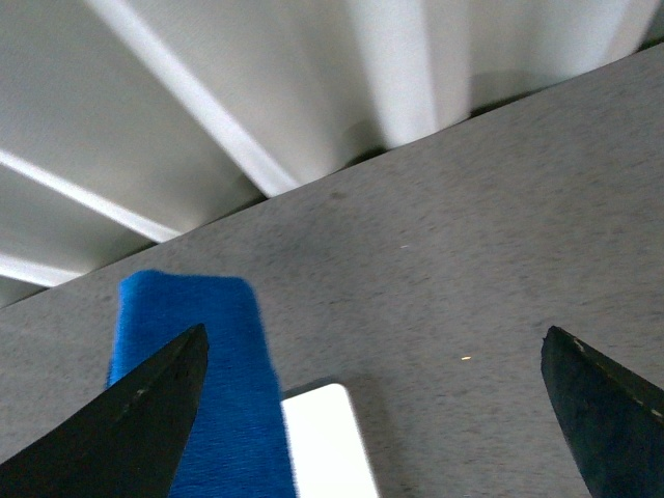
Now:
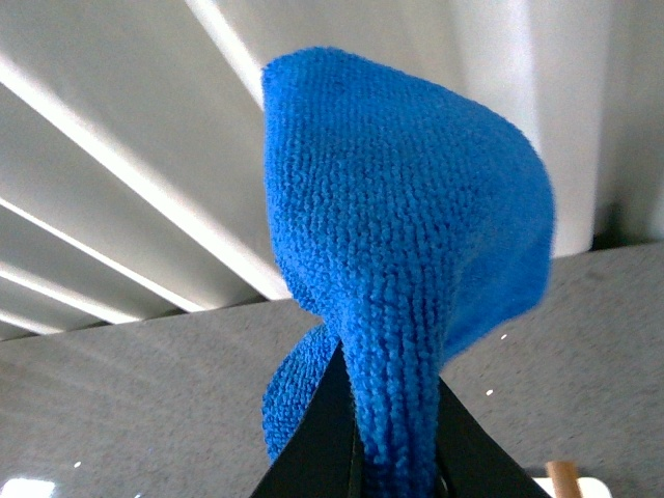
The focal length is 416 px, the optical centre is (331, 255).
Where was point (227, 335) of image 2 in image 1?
[0, 335]
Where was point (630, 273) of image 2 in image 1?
[364, 187]
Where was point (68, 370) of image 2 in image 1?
out of view
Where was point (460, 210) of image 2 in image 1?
moved
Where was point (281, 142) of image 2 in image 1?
moved
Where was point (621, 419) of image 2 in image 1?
[359, 324]
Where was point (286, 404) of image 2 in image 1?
moved
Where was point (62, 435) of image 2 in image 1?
out of view
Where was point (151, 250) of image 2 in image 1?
out of view
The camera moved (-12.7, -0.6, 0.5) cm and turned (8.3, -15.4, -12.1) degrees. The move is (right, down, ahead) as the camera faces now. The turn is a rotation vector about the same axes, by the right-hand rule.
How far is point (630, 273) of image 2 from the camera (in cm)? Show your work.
In image 1: (364, 187)
Lens distortion: small
With the camera's turn undone = (364, 187) rotated by (-8.3, 15.4, 12.1) degrees = (488, 267)
Shift in x = 488 - 630 = -142 px
Pixels from centre = 488 - 331 = 157 px
Depth = (focal length × move right - pixels from centre × move ahead) / shift = (416 × (-12.7) - 157 × 0.5) / (-142) = (-5283.2 - 78.5) / (-142) = -5361.7 / (-142) = 37.8 cm
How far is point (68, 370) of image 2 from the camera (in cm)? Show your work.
In image 1: out of view, so can't triangulate
Depth ≈ 65.3 cm
